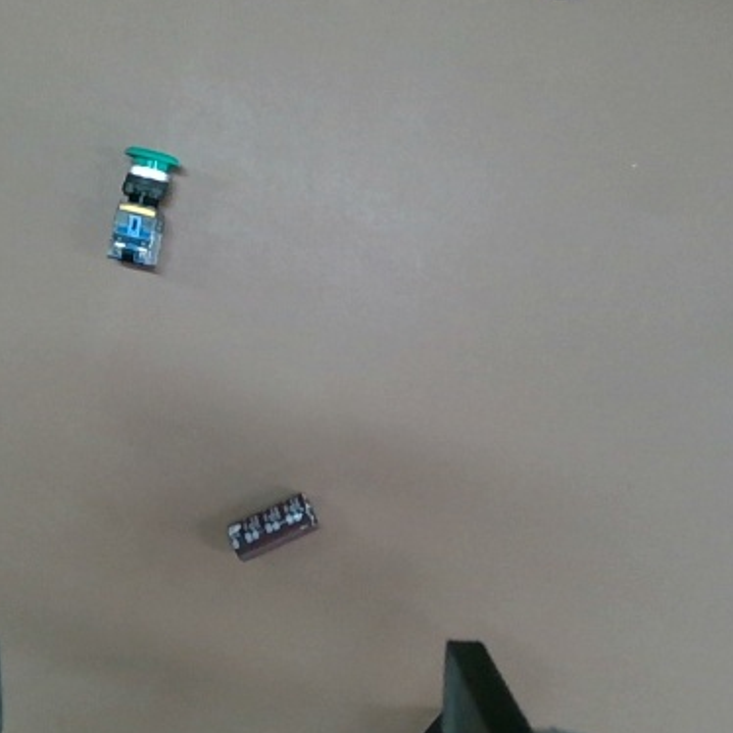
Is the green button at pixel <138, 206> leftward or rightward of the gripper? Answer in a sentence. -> In this image, the green button at pixel <138, 206> sits on the gripper's left.
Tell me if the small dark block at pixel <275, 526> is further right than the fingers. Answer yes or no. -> Yes.
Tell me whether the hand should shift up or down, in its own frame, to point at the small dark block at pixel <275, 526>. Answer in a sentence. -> In the gripper's own frame, pointing straight at the small dark block at pixel <275, 526> requires the gripper to move down.
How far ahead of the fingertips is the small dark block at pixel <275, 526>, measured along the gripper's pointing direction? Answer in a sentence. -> The gripper's remaining advance to be level with the small dark block at pixel <275, 526> is 38.4 cm.
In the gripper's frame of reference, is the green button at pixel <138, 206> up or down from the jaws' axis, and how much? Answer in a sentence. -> In the gripper frame, the vertical correction needed to align with the green button at pixel <138, 206> is 13.8 cm up.
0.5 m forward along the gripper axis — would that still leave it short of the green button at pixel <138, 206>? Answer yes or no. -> No.
